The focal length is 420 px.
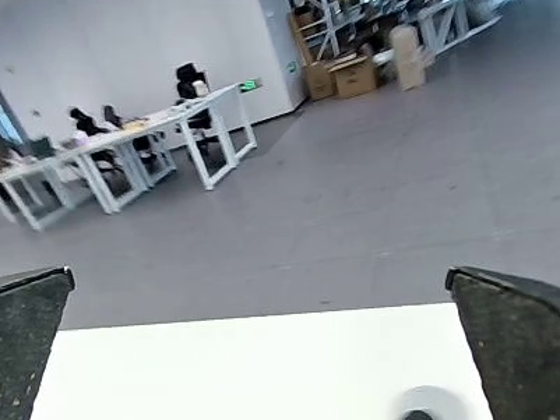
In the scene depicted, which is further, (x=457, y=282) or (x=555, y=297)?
(x=457, y=282)

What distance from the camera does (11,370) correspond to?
71mm

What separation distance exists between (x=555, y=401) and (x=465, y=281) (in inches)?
1.21

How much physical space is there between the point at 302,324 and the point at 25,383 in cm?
40.4

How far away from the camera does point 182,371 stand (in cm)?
45.5

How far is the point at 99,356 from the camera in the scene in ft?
1.775

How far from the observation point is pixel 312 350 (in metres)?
0.418

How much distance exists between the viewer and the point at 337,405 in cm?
34.7

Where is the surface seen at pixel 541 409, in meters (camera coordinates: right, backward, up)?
(0.040, -0.064, -0.031)

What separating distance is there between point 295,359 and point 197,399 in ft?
0.351

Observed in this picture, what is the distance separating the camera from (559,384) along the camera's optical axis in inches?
2.37

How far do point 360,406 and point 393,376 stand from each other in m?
0.040

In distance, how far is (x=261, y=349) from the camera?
445mm

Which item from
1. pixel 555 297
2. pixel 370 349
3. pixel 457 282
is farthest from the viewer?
pixel 370 349

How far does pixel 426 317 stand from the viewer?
40.9cm

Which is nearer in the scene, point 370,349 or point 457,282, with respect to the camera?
point 457,282

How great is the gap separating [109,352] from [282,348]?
25.7 cm

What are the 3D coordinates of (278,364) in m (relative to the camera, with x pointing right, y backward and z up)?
(-0.001, -0.414, -0.157)

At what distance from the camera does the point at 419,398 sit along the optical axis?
329mm

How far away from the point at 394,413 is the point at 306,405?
7.6cm

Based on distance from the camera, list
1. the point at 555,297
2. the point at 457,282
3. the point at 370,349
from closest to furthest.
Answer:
1. the point at 555,297
2. the point at 457,282
3. the point at 370,349

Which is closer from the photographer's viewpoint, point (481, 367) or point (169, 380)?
point (481, 367)

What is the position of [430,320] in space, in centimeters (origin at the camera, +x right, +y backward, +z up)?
(14.4, -40.4, -10.6)
